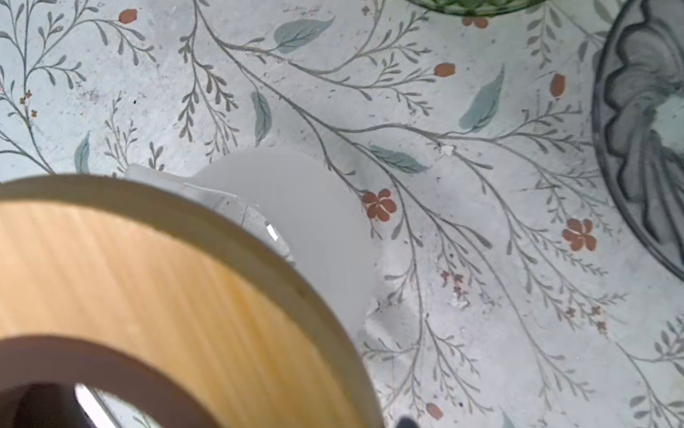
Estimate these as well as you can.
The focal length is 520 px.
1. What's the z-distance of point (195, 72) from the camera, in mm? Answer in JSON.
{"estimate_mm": 263}
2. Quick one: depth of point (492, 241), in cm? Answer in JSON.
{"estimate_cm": 24.8}
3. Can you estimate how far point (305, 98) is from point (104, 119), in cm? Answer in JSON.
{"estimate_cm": 11.3}
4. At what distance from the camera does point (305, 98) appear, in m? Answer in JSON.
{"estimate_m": 0.255}
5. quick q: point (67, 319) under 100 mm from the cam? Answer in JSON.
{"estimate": true}
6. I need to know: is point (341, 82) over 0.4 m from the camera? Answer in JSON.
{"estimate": false}
